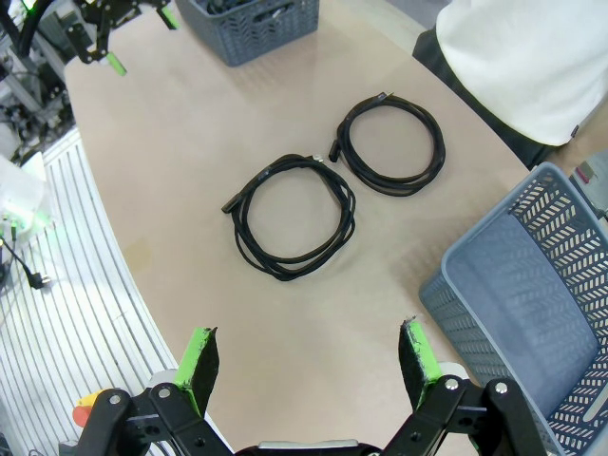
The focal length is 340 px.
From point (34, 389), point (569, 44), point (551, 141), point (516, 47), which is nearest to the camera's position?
point (569, 44)

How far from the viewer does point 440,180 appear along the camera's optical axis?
473 mm

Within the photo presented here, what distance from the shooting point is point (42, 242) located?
625 mm

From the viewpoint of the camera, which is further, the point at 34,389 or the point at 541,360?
the point at 34,389

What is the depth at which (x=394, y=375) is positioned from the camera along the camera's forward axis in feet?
1.270

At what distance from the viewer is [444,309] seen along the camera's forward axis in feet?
1.144

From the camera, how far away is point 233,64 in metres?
0.558

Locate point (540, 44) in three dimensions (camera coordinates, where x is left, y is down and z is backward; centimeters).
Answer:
(-34.1, -27.6, -35.8)

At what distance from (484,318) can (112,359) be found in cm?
62.0

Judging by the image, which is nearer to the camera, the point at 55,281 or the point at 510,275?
the point at 510,275

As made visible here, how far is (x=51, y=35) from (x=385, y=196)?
1764 mm

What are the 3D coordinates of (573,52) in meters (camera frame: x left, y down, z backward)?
(-0.376, -0.255, -0.323)

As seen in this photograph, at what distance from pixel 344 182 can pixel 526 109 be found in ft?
1.130

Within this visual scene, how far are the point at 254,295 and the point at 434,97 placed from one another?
0.434 metres

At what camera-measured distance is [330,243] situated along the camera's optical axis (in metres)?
0.428

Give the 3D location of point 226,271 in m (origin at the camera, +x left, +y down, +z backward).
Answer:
(0.102, 0.048, -0.442)

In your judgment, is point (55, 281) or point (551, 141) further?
point (55, 281)

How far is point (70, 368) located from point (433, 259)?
680mm

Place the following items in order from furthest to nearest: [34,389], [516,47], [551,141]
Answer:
[34,389], [551,141], [516,47]

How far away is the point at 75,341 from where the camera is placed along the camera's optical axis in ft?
1.807

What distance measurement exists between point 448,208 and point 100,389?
675mm

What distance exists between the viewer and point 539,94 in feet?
1.391

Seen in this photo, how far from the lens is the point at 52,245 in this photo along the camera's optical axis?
24.49 inches
